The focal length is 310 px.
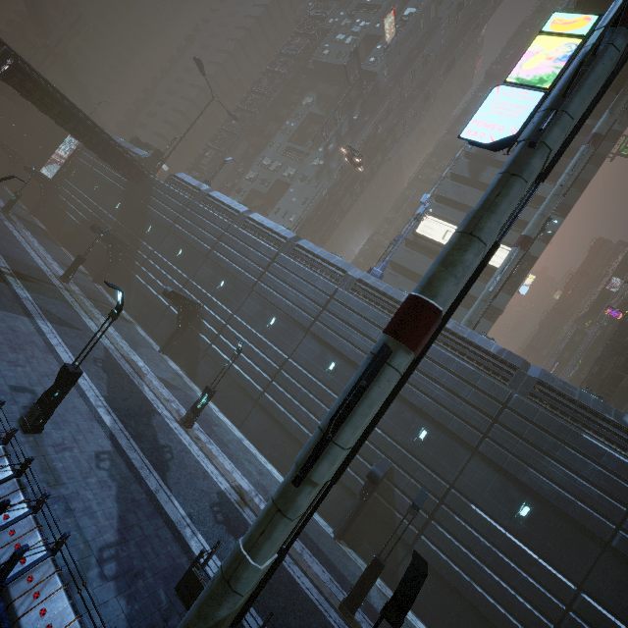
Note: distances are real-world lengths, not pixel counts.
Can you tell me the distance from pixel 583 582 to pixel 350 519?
34.3ft

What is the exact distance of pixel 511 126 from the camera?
8250 mm

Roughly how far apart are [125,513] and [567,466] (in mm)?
18907

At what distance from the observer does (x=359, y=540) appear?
17.1m

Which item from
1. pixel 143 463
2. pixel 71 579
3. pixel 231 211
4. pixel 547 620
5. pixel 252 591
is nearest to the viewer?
pixel 252 591

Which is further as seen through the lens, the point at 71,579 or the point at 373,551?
the point at 373,551

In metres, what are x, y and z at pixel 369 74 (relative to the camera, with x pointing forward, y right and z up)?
(43.53, 7.69, 33.26)

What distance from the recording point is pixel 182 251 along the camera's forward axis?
28375 mm

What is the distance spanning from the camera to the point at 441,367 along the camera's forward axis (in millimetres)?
18391

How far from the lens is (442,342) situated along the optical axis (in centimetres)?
1906

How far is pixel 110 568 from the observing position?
8.34 m

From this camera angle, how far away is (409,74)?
4588 cm

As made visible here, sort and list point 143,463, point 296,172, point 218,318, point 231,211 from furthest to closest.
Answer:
point 296,172 > point 231,211 > point 218,318 > point 143,463

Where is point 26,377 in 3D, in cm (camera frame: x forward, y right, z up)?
(1273, -1168, -257)

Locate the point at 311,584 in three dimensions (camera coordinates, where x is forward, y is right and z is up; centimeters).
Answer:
(1270, -10, -1094)

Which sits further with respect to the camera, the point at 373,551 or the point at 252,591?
the point at 373,551

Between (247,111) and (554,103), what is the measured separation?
5364cm

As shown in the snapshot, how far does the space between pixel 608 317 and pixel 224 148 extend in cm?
5931

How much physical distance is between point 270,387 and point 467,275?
16717 mm

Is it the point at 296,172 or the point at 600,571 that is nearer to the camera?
the point at 600,571

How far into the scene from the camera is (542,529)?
48.6 ft

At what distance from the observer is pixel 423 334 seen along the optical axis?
676 centimetres

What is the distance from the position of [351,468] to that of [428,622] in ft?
24.4
